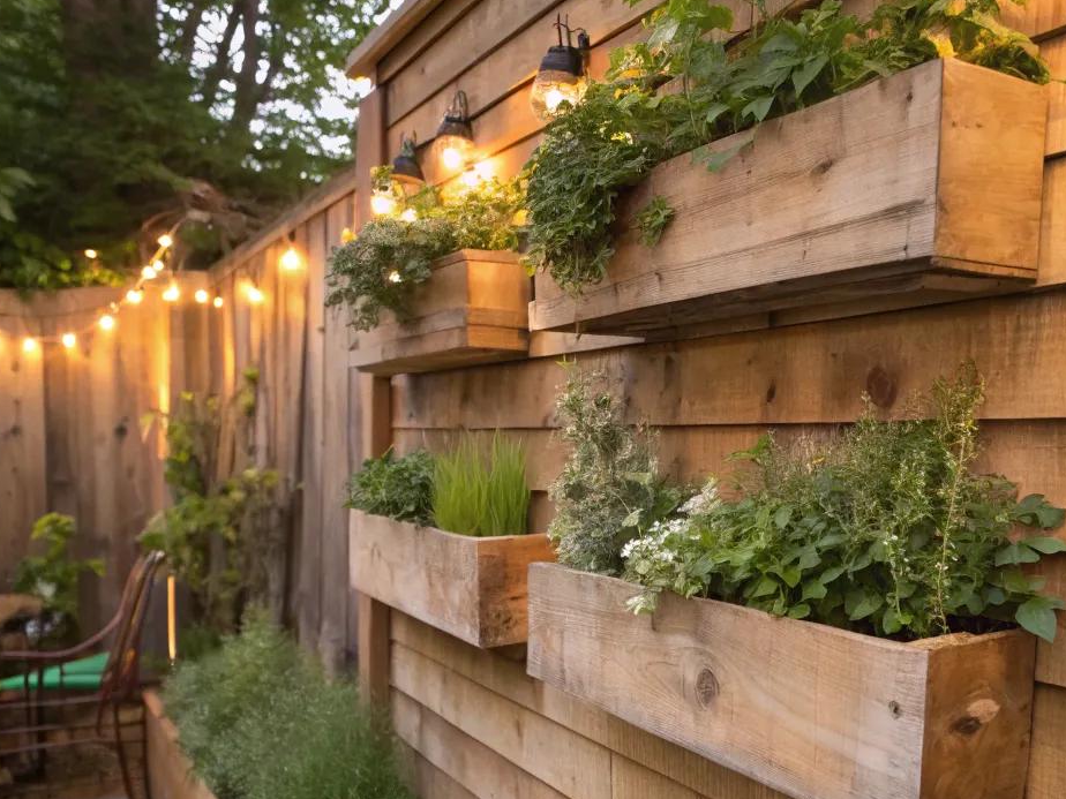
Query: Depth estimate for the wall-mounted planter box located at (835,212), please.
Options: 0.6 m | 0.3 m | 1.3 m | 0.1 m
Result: 1.3 m
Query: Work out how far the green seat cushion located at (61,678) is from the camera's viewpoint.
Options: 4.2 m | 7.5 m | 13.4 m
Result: 4.2 m
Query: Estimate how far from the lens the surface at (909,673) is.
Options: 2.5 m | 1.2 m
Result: 1.2 m
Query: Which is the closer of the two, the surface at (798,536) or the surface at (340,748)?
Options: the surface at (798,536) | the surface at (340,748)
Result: the surface at (798,536)
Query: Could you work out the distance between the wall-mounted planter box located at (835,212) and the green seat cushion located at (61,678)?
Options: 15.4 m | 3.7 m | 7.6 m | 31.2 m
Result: 3.7 m
